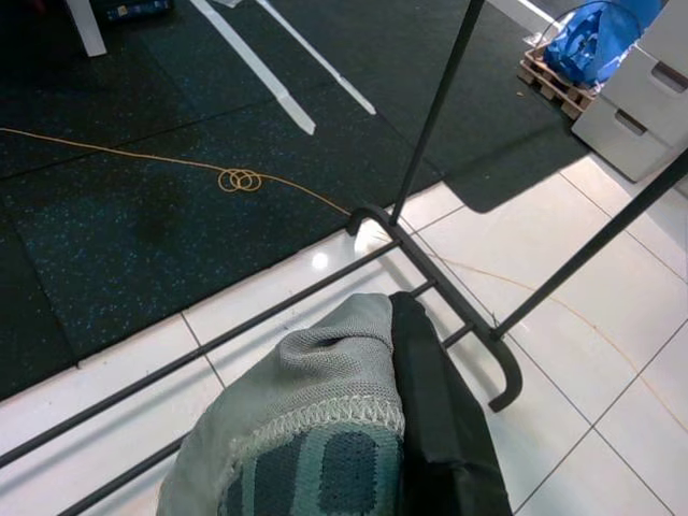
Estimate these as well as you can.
Query: Pixel (635, 324) is how far from the camera? In mm, please. Just the number.
Result: 1014
Query: How far from pixel (516, 203) is pixel (610, 113)? In mm, please. Just the number.
Result: 448
Query: Estimate the distance from the camera to pixel (219, 67). In mm, please. Just the number.
Result: 1173
Query: Tell me if pixel (610, 113) is farther away than pixel (287, 187). Reply YES or NO.
Result: YES
Query: How far from pixel (219, 67) is pixel (457, 154)? In mm, please. Just the number.
Result: 692
Query: What depth does the camera see pixel (457, 154) at? In mm, please. Just the number.
Result: 1194
